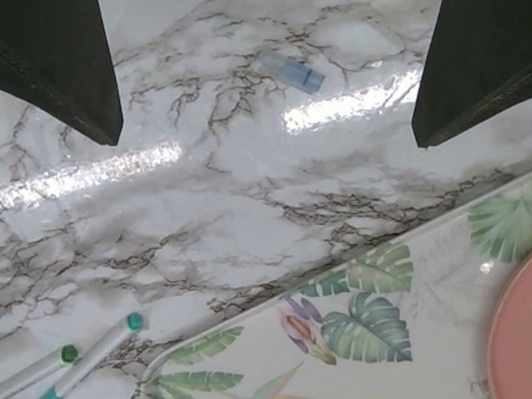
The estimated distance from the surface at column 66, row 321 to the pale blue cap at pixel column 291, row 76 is 25 cm.
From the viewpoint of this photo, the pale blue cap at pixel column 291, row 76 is 33 cm away.
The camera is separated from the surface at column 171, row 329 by 39 cm.
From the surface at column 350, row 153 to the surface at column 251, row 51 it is 9 cm.
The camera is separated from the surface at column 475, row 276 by 37 cm.
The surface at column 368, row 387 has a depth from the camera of 39 cm.
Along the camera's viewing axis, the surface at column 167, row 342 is 39 cm out.
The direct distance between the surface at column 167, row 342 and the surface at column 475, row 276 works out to 23 cm.
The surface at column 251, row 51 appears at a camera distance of 34 cm.
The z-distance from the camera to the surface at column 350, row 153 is 35 cm.
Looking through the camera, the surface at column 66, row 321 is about 39 cm away.
